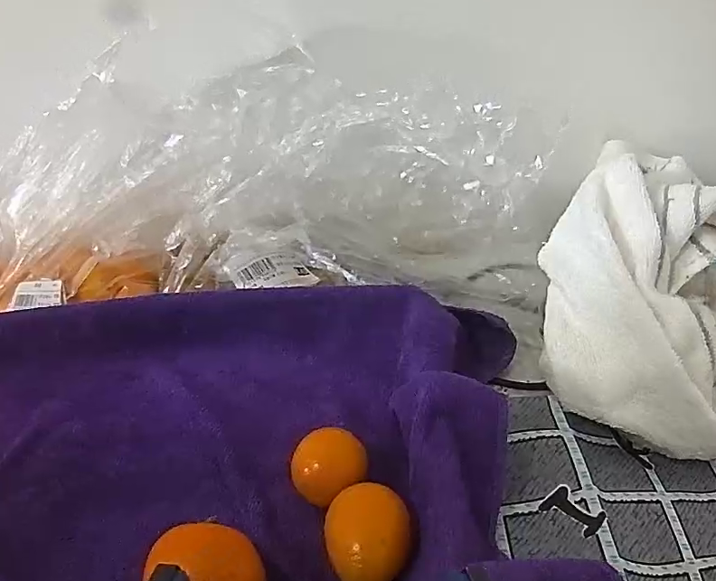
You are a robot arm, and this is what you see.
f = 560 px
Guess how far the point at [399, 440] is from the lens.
Approx. 246 millimetres.
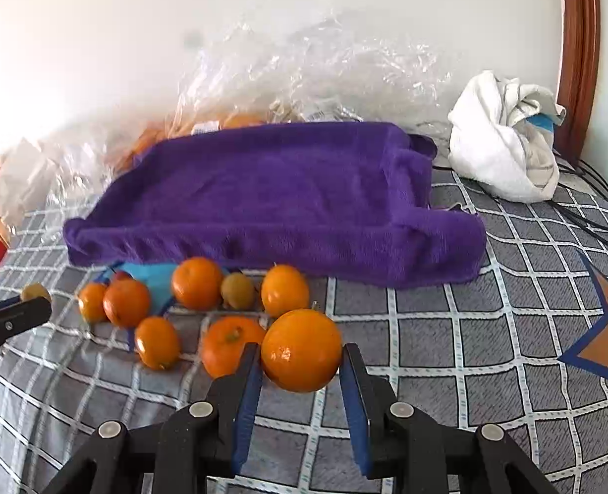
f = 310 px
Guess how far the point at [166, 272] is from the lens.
Approx. 248 millimetres.
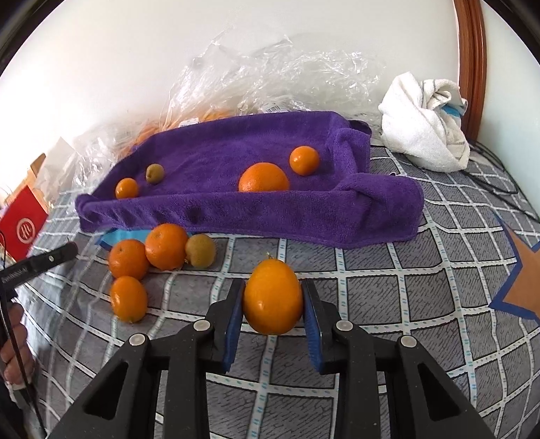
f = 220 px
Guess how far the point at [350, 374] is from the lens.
Approx. 49 millimetres.
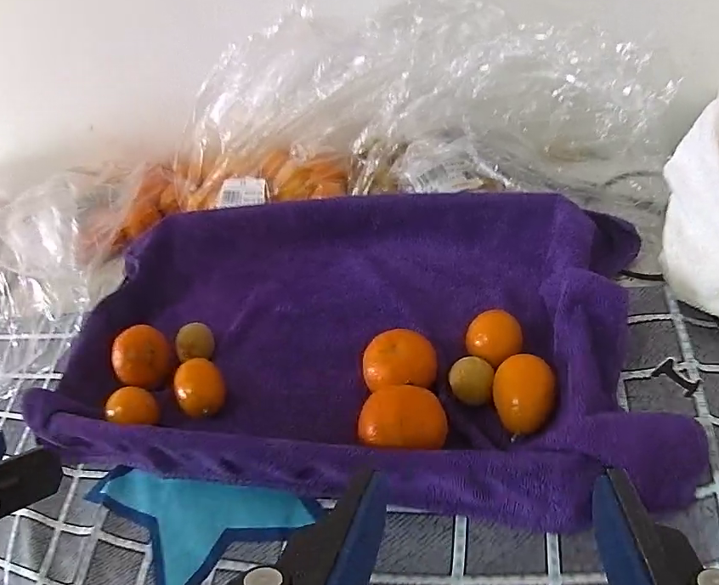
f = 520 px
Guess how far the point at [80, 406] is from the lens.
Approx. 305 millimetres.
